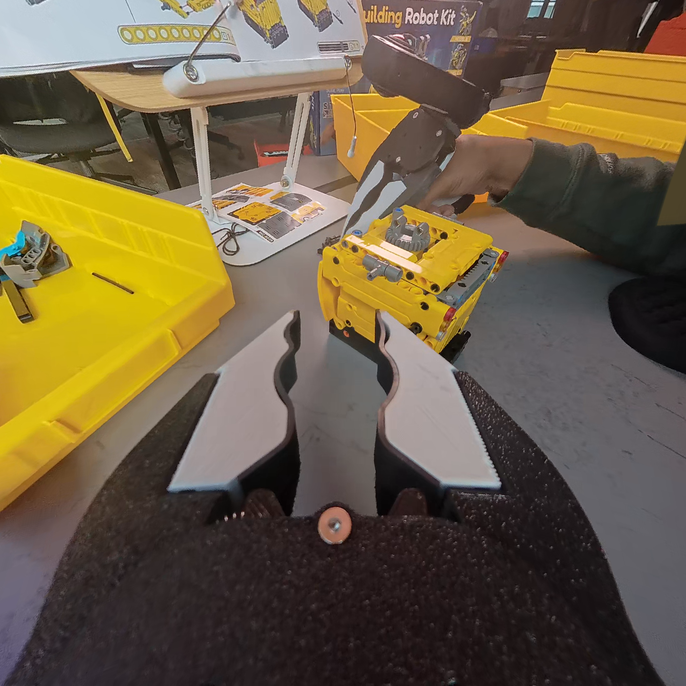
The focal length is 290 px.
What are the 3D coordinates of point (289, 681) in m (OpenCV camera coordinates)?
(-0.007, 0.043, 0.037)

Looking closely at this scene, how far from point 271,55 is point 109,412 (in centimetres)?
34.1

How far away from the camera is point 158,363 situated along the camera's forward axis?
20.0 cm

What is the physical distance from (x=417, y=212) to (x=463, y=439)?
0.609ft

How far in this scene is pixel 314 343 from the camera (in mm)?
262

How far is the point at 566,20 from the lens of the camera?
3110 mm

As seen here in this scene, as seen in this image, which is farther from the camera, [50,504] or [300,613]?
[50,504]

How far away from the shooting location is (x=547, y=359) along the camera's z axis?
0.842ft

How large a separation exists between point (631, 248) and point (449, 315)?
0.324 metres

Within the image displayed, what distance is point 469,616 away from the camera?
42mm

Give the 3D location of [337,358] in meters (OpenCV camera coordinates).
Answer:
(-0.005, 0.014, 0.251)

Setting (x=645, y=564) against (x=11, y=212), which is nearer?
(x=645, y=564)

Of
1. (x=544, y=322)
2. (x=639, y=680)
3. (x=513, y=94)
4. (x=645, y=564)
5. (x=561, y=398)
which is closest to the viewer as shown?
(x=639, y=680)

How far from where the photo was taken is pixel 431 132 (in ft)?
0.898

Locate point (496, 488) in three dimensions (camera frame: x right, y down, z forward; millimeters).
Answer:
(33, 32, 62)

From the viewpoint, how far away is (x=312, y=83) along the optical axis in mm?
316

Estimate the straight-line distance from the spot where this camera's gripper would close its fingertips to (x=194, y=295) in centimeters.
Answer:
13.5

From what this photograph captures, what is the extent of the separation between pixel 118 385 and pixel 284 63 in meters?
0.320

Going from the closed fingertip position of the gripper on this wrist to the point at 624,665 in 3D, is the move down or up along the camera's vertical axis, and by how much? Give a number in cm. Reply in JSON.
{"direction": "down", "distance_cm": 6.0}

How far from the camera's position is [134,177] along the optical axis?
2166 millimetres

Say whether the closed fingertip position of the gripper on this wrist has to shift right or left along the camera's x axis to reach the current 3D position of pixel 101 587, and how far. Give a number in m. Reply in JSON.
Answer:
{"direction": "left", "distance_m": 0.040}

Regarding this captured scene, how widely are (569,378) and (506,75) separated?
361.3 centimetres

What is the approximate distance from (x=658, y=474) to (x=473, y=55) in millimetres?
1399

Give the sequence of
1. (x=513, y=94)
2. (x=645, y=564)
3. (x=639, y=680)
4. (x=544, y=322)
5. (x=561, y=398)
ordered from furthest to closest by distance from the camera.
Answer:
(x=513, y=94) > (x=544, y=322) > (x=561, y=398) > (x=645, y=564) > (x=639, y=680)

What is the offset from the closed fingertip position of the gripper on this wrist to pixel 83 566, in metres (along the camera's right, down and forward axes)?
(-0.045, 0.053, -0.103)

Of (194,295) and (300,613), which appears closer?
(300,613)

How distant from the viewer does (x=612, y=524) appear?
171 mm
